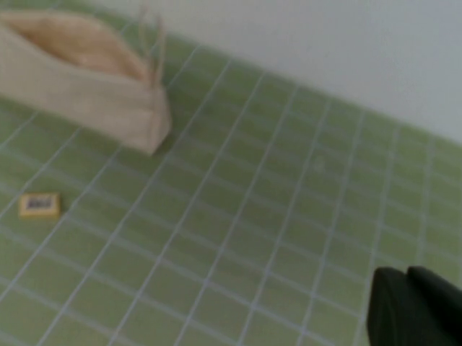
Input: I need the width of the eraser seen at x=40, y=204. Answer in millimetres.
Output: 25 millimetres
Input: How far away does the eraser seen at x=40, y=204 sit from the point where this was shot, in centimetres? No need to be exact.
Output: 42 centimetres
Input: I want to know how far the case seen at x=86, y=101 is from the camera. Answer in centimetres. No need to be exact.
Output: 43 centimetres
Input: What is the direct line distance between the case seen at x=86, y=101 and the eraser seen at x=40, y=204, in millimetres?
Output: 108 millimetres
